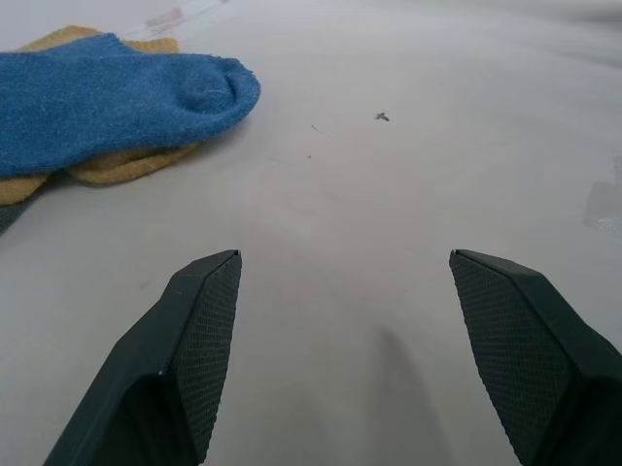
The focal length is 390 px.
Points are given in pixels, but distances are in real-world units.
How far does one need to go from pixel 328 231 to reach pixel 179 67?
13.2 centimetres

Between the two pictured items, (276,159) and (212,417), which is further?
(276,159)

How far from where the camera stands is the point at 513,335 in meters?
0.07

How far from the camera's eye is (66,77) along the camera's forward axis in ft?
0.61

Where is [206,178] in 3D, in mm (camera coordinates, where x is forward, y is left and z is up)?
(182, 52, 27)

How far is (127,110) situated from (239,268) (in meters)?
0.12

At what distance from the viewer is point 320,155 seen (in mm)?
188

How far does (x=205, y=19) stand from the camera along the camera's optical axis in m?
0.31

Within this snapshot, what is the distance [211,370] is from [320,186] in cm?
11.2

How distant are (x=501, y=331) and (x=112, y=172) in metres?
0.18

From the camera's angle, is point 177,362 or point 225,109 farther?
point 225,109

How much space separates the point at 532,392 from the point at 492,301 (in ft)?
0.07

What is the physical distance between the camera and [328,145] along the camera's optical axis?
19.3cm

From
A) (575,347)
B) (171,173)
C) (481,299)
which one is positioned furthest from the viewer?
(171,173)

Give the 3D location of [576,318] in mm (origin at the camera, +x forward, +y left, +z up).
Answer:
(66, -46, -15)

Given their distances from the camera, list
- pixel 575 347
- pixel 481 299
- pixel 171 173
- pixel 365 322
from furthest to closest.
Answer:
pixel 171 173, pixel 365 322, pixel 481 299, pixel 575 347

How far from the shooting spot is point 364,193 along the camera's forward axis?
169 mm

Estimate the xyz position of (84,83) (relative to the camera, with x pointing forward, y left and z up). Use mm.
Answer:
(185, 114, 76)

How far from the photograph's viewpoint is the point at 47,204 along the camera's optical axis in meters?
0.18

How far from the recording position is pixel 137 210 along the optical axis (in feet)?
0.56

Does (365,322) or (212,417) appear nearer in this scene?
(212,417)

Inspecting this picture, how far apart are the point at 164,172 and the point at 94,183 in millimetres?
34

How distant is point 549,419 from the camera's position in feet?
0.20
